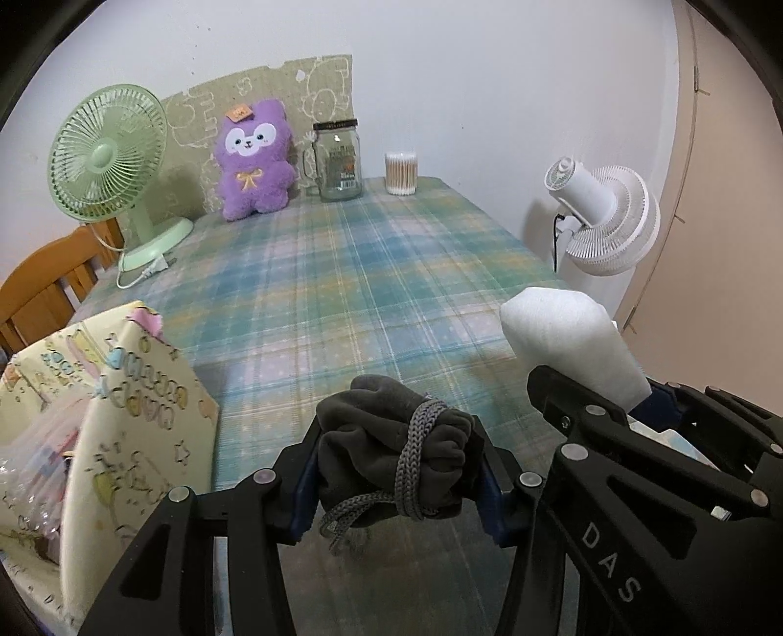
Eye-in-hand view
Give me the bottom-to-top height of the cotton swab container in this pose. 6.8 cm.
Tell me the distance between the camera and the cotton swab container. 44.6 cm.
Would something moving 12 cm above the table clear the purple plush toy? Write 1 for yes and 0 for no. 0
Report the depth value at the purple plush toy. 38.3 cm.
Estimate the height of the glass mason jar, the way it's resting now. 12.8 cm.
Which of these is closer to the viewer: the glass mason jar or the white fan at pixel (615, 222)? The glass mason jar.
